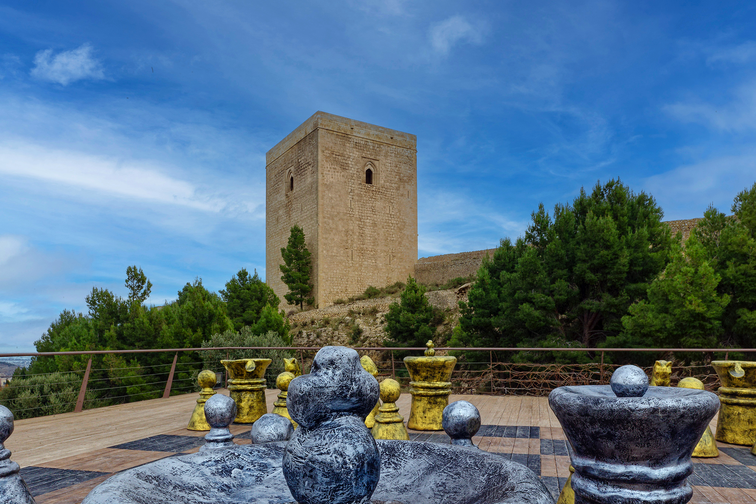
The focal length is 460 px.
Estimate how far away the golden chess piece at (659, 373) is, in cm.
293.4
